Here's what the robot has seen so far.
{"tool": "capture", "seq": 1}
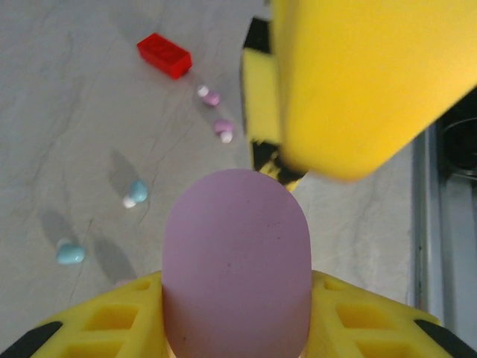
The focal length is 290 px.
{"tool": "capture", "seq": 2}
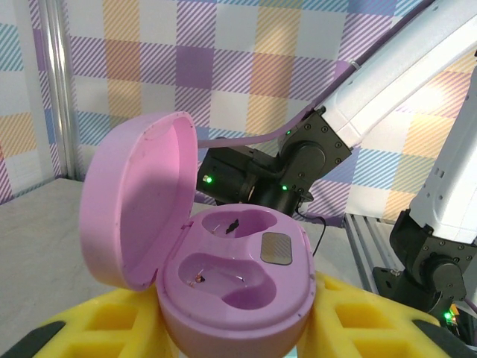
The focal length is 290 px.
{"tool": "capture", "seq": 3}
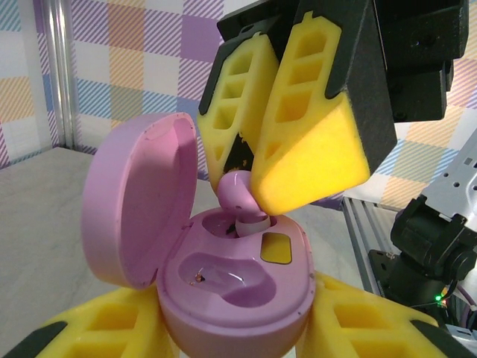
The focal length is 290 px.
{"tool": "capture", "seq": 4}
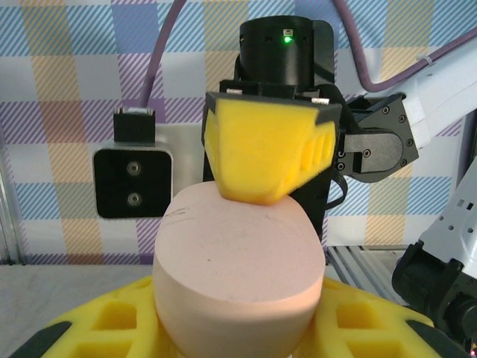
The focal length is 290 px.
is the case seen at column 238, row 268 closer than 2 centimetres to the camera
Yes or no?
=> No.
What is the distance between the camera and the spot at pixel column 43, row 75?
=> 59.3 centimetres.
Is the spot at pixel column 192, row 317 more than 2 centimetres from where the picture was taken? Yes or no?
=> Yes.
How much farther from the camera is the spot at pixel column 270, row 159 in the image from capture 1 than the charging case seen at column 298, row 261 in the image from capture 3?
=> 3.9 centimetres.
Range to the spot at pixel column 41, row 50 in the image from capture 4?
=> 58.1 centimetres.
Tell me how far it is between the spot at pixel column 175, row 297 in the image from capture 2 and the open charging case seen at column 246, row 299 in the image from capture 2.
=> 2.0 centimetres.
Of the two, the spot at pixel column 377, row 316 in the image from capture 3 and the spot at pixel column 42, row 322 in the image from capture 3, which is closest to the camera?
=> The spot at pixel column 377, row 316 in the image from capture 3.
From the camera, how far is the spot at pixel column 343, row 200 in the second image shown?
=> 70.2 centimetres.
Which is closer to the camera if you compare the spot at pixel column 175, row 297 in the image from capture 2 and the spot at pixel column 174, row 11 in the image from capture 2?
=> The spot at pixel column 175, row 297 in the image from capture 2.
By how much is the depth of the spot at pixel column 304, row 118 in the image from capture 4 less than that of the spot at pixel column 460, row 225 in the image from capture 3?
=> 23.9 centimetres.
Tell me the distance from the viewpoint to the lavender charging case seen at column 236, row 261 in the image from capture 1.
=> 7.3 centimetres.
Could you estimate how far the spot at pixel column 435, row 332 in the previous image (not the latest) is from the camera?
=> 6.1 centimetres.
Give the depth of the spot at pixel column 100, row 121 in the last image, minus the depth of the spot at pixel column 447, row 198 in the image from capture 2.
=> 29.8 centimetres.
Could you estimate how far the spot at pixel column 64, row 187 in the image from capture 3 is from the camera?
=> 56.5 centimetres.
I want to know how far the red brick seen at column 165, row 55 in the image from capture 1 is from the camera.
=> 34.6 centimetres.
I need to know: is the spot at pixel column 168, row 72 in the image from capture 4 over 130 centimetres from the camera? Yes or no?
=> No.
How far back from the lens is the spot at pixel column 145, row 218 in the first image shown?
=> 26.9 centimetres.
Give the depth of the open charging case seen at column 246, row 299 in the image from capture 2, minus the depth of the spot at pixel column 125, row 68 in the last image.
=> -50.9 centimetres.
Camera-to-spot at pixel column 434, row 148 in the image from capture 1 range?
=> 30.1 centimetres.
